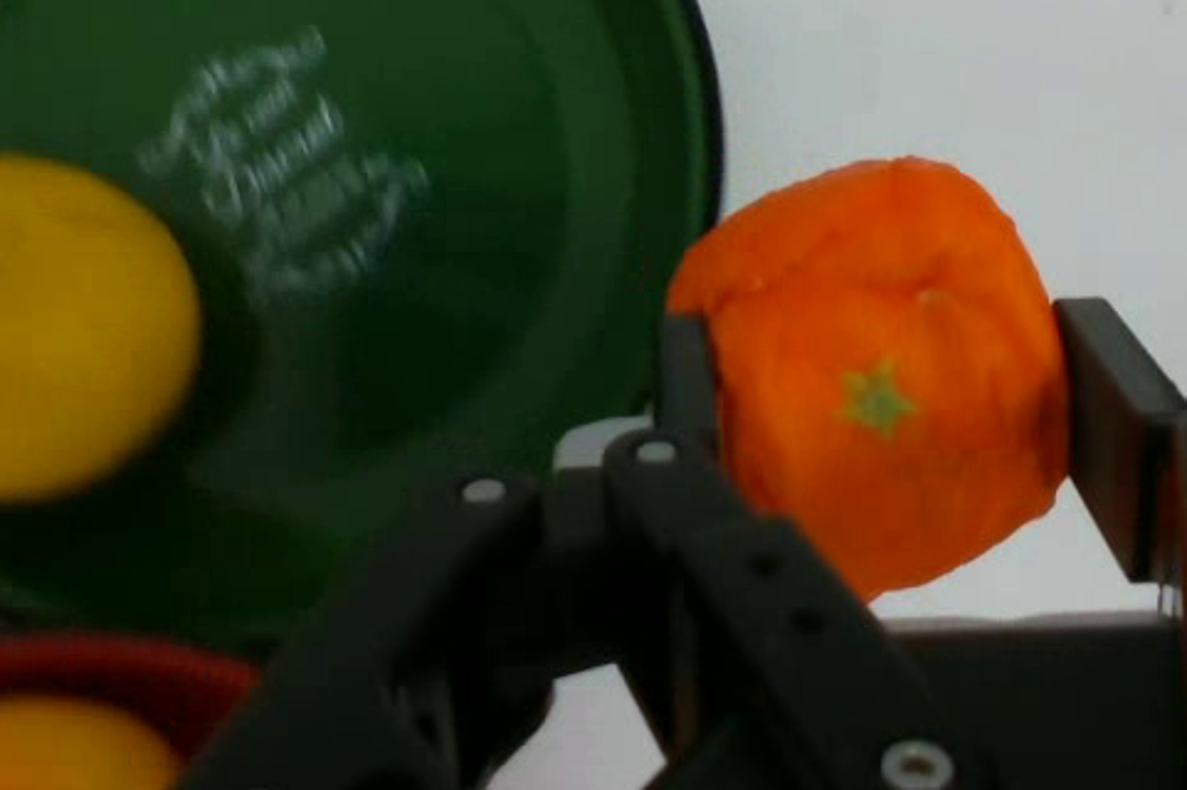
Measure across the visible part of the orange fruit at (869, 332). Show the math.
Real size ≈ 5.5 cm
Opposite edges: (813, 179), (956, 569)
Size in pixels = √((956 - 813)² + (569 - 179)²) = 415 px
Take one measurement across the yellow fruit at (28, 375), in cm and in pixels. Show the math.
Real size ≈ 7.6 cm
Opposite edges: (28, 159), (28, 502)
Size in pixels = 502 - 159 = 343 px
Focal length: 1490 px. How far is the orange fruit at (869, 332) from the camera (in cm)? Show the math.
Depth = focal length × real size / size in pixels = 1490 × 5.5 / 415 = 19.7 cm
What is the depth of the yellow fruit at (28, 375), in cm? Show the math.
Depth = focal length × real size / size in pixels = 1490 × 7.6 / 343 = 33.0 cm
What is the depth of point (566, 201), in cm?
37.8
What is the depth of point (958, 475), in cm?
18.0
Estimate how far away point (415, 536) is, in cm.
13.4
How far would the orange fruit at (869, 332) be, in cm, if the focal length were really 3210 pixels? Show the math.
Depth = focal length × real size / size in pixels = 3210 × 5.5 / 415 = 42.5 cm
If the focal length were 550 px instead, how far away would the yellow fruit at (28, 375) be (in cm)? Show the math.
Depth = focal length × real size / size in pixels = 550 × 7.6 / 343 = 12.2 cm
